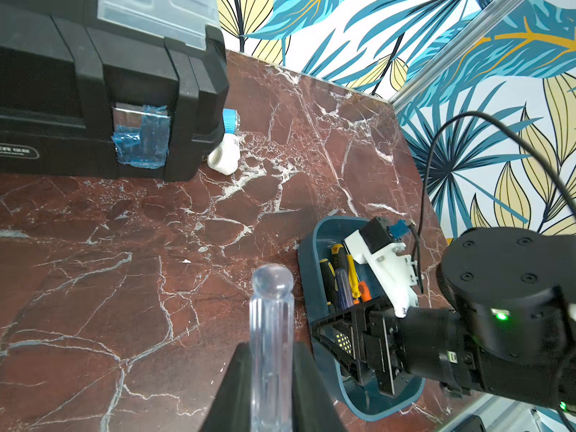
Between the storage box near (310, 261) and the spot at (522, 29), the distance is 70.4 centimeters.
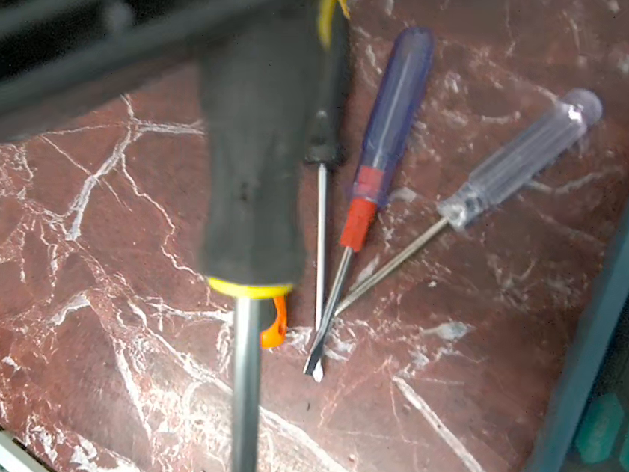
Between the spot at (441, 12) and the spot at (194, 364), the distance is 21.3 centimeters.
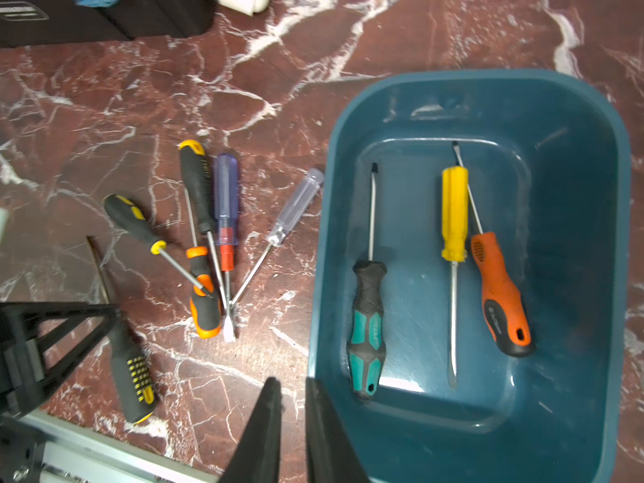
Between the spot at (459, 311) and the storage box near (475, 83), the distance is 15.4 centimeters.
